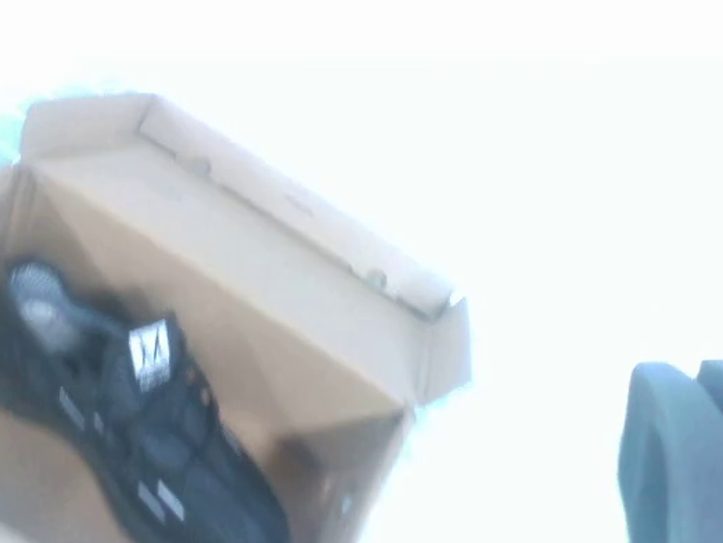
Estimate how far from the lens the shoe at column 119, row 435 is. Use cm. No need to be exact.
about 51 cm
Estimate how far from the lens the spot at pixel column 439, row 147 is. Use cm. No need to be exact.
about 70 cm
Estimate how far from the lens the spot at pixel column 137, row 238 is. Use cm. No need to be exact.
about 57 cm
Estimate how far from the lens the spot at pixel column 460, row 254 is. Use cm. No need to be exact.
about 75 cm
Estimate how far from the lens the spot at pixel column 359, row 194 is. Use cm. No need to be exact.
about 75 cm
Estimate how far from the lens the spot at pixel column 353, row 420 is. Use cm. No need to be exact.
about 58 cm
